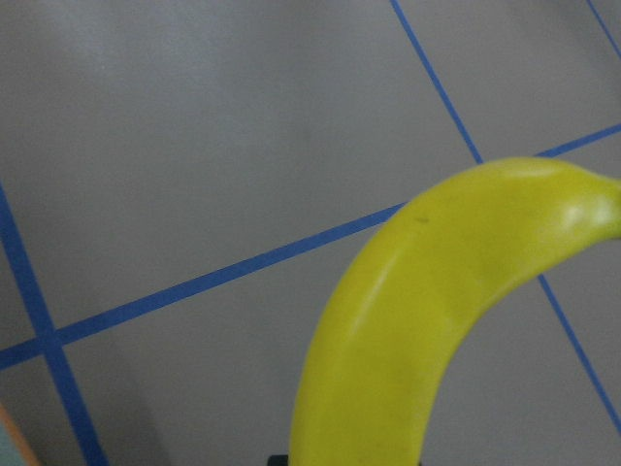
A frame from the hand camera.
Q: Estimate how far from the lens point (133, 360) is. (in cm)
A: The range from the camera to point (133, 360) is 27 cm.
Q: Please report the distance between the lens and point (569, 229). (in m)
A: In this image, the depth of point (569, 229) is roughly 0.12 m.
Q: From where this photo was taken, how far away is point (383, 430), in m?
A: The camera sees point (383, 430) at a depth of 0.11 m.
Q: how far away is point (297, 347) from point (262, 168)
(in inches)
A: The straight-line distance between point (262, 168) and point (297, 347) is 5 in.
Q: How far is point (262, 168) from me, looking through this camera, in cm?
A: The distance between the lens and point (262, 168) is 35 cm.
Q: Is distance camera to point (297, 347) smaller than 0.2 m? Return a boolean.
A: false
